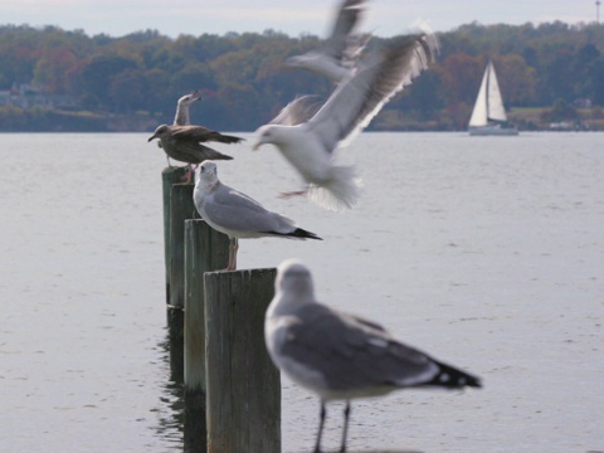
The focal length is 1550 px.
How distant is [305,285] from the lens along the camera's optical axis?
22.4ft

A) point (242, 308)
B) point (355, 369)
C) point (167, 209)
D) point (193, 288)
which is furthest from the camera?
point (167, 209)

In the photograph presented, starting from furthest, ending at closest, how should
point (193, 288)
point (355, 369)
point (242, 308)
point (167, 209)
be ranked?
point (167, 209)
point (193, 288)
point (242, 308)
point (355, 369)

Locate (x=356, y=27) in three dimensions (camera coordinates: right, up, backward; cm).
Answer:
(48, 174, -1355)

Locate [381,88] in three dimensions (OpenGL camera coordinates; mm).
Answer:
(661, 1139, -12815)

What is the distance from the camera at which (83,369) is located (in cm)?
1733

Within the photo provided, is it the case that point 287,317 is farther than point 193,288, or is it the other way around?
point 193,288

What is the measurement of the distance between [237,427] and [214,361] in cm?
43

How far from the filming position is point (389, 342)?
21.5 feet

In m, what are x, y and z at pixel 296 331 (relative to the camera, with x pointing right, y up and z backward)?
(-0.02, -0.46, -6.75)

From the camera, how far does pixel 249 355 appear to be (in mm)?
9012

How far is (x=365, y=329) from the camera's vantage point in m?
6.75

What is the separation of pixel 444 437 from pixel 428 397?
63.8 inches

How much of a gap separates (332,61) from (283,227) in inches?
114

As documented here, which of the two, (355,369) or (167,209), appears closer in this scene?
(355,369)

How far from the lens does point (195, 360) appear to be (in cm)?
1293

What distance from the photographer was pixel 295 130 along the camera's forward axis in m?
12.2

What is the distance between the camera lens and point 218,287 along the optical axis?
8.92m

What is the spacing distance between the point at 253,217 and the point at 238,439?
2200 millimetres

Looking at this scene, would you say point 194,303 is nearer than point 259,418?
No

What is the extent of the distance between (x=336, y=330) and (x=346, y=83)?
20.7 feet

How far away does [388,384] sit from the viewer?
6.50 meters

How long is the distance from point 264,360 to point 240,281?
1.66 ft
